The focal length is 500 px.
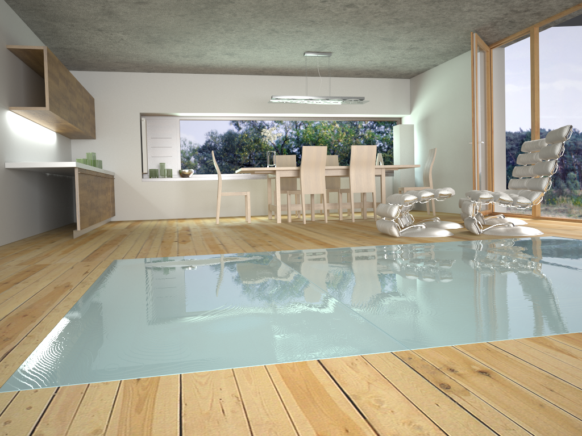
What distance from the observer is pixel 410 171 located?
9.01 m

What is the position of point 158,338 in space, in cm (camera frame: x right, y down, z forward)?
(-44, 45, 167)

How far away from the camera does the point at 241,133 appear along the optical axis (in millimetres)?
9174

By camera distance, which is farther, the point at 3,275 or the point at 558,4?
the point at 558,4

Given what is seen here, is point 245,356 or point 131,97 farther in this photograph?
point 131,97

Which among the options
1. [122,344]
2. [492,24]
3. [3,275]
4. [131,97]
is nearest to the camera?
[122,344]

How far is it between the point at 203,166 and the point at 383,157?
11.4 feet

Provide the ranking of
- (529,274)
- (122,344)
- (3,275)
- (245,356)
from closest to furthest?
(245,356)
(122,344)
(529,274)
(3,275)

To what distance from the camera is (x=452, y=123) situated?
8.01 m

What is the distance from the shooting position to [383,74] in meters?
8.98

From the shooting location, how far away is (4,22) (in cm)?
509

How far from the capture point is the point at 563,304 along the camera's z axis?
198cm

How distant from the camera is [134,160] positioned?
8359 mm

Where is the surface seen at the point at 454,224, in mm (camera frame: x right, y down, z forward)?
(1774, 234, 5452)

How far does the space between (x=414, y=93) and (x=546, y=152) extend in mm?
4877

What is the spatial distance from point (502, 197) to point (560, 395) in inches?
143

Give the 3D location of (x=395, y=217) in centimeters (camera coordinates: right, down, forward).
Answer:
(94, 13, 453)

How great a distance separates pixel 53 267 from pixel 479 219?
4.32 metres

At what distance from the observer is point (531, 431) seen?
3.23ft

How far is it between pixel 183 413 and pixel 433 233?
3833 millimetres

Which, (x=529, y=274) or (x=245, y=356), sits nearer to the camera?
(x=245, y=356)

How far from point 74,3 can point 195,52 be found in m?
2.17

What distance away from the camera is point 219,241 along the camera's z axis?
4.67 meters
